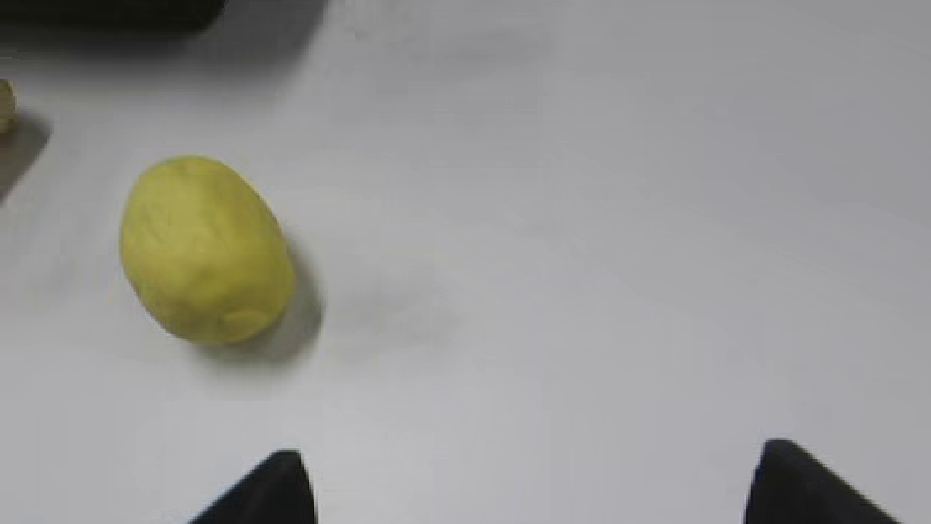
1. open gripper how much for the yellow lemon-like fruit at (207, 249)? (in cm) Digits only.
6.1
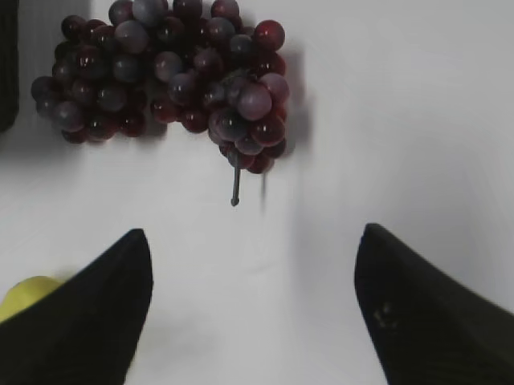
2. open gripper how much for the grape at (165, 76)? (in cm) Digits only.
1.7
